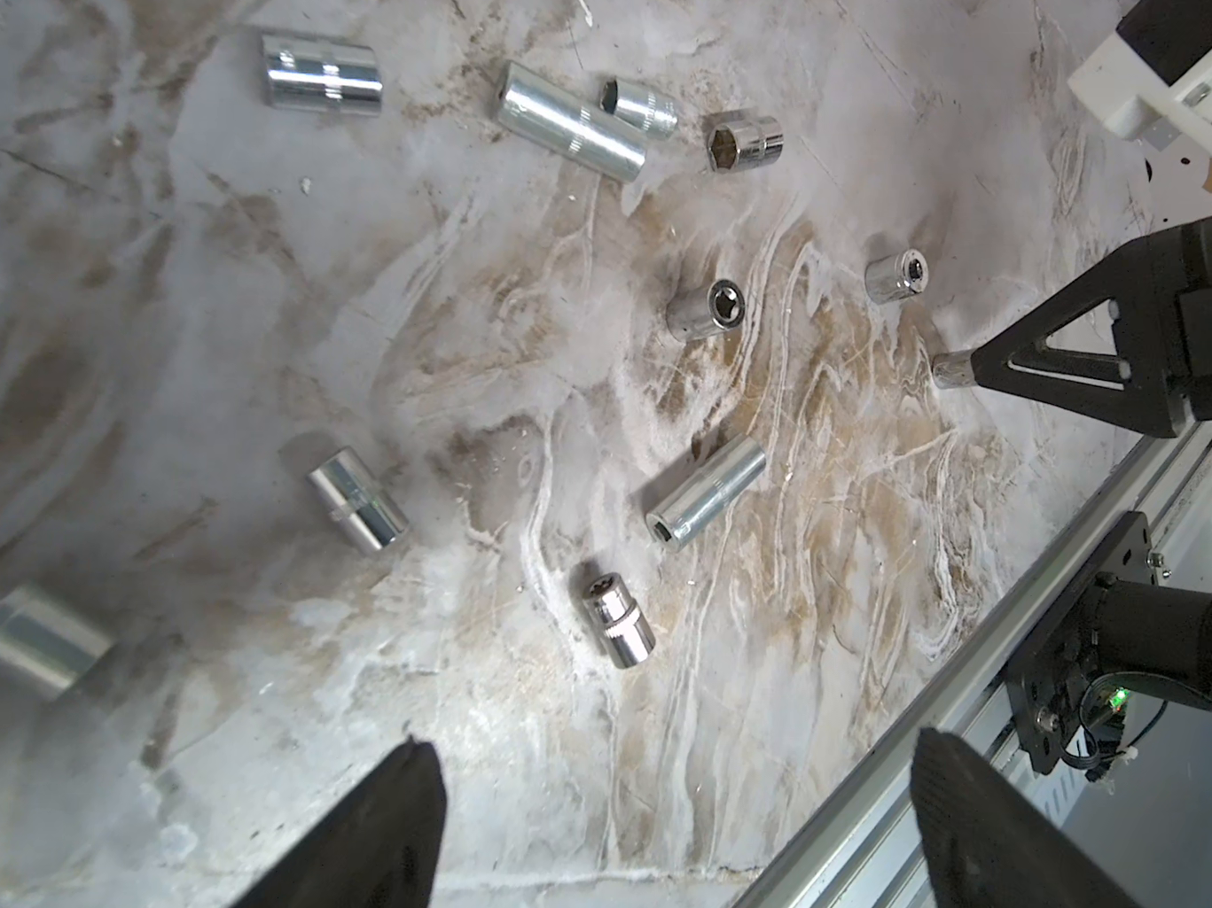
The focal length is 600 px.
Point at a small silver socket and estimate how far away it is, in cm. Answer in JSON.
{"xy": [609, 601], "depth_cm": 18.9}
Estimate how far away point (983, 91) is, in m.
0.348
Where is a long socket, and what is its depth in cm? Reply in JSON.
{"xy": [680, 516], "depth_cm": 20.2}
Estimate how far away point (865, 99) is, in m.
0.287
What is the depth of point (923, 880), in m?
0.289
